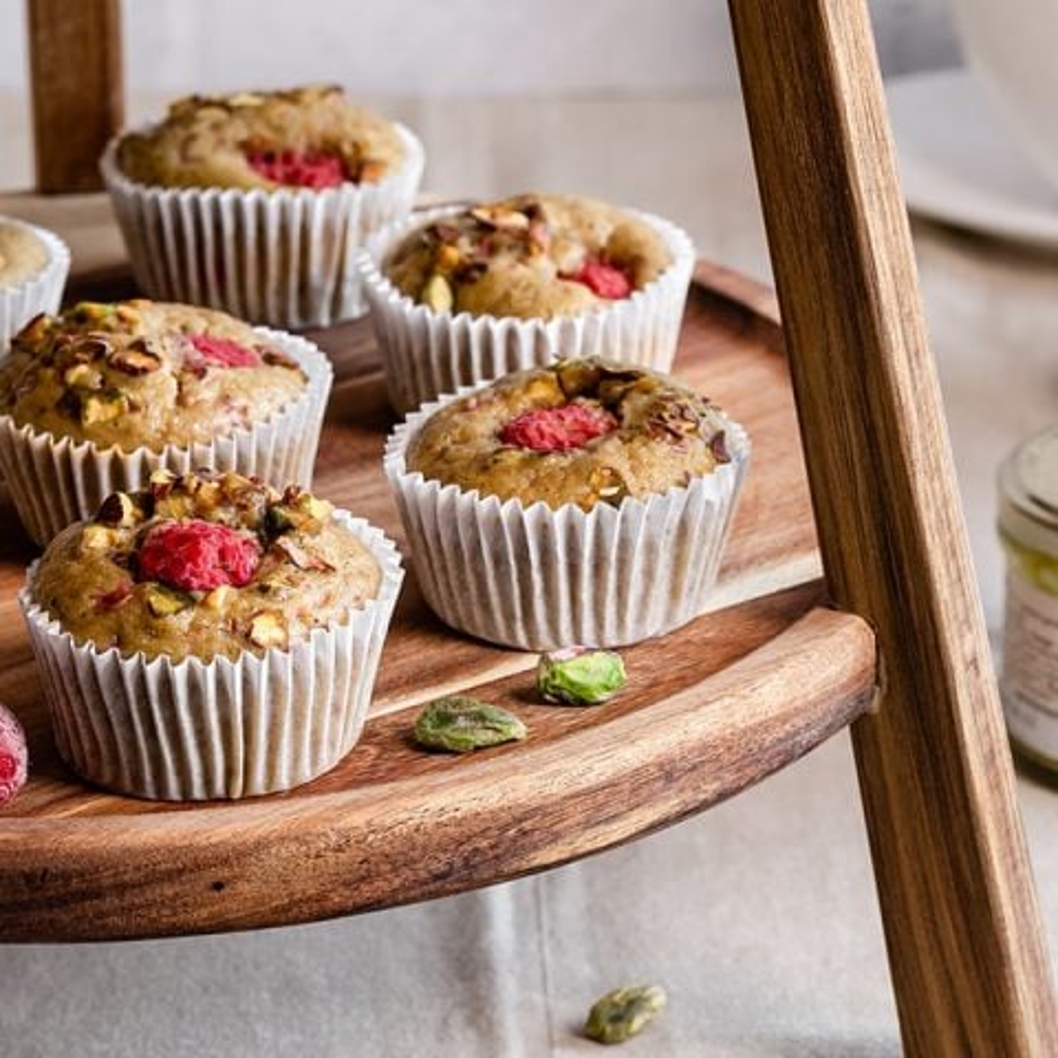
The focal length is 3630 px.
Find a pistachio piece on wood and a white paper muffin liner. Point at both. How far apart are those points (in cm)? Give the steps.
Pistachio piece on wood: pixel (466, 726), depth ~ 65.0 cm
White paper muffin liner: pixel (217, 702), depth ~ 64.0 cm
Difference in the image plane ~ 4.4 cm
Depth difference = 65.0 - 64.0 = 1.0 cm
Distance = sqrt(difference in the image plane**2 + depth difference**2) = sqrt(4.4**2 + 1.0**2) = 4.5 cm
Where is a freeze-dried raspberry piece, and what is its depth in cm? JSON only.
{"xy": [197, 556], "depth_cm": 64.7}
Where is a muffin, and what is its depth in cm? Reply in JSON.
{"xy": [210, 638], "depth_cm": 63.7}
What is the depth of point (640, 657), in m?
0.69
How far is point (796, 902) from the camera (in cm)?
82.5
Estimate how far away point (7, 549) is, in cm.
74.2
